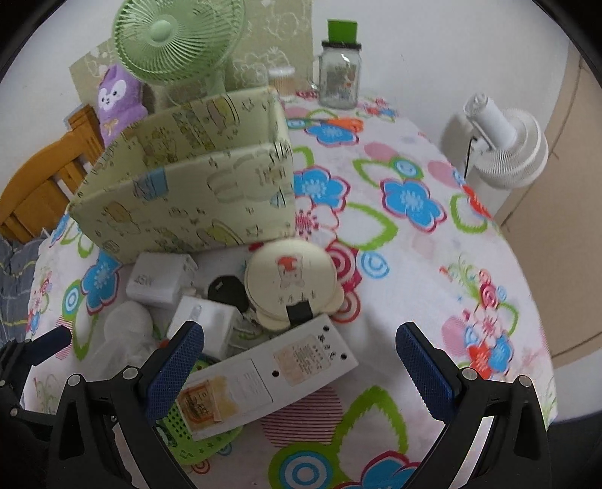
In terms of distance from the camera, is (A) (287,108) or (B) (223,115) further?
(A) (287,108)

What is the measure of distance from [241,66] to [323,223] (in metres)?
0.45

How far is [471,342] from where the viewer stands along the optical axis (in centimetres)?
15.1

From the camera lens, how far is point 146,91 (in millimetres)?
344

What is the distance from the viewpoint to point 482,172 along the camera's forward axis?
1.544ft

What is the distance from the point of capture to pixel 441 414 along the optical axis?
0.06 m

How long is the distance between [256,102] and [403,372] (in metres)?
0.31

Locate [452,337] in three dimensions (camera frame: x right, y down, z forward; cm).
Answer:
(12.8, 6.7, 15.6)

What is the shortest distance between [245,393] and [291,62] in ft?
1.91

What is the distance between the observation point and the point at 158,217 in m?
0.15

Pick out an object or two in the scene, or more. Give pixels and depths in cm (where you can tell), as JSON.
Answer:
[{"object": "round cream compact", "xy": [291, 280], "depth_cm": 18.0}, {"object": "white floor fan", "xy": [500, 147]}, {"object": "green desk fan", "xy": [176, 34]}, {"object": "smaller white charger", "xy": [205, 323]}, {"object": "long white flat box", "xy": [271, 376], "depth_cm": 12.8}, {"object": "pale green printed fabric box", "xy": [196, 196], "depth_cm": 14.4}]

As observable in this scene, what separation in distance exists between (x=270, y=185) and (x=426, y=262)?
0.508ft

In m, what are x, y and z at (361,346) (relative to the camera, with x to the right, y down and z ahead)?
(0.046, 0.066, 0.159)

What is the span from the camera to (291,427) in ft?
0.42

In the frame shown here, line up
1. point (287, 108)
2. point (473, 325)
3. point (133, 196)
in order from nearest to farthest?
point (133, 196) < point (473, 325) < point (287, 108)

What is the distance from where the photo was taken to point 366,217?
0.22 m

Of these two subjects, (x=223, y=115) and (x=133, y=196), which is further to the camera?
(x=223, y=115)

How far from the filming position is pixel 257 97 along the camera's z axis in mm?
221
